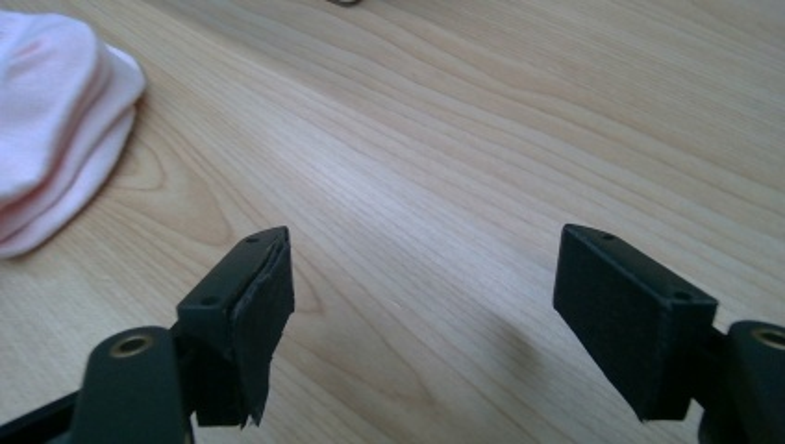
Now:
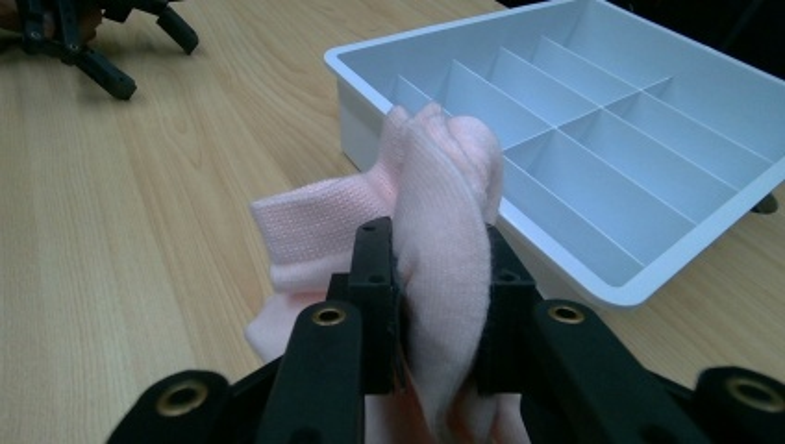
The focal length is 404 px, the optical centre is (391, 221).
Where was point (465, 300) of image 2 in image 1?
moved
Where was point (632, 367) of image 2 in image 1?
on the gripper
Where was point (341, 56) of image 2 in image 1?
out of view
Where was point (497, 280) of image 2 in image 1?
on the gripper
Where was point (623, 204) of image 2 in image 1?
out of view
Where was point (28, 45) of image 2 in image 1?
out of view
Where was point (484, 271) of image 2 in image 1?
moved
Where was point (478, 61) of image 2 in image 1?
out of view
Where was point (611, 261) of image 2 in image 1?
out of view
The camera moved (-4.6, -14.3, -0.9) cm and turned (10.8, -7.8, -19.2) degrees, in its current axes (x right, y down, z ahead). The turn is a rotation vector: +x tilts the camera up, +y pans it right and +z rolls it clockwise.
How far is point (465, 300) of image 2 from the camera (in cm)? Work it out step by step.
In image 1: it moved, so can't triangulate
Depth ≈ 7.3 cm
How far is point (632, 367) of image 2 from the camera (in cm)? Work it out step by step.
In image 1: it moves with the camera, so can't triangulate
Depth ≈ 5.5 cm
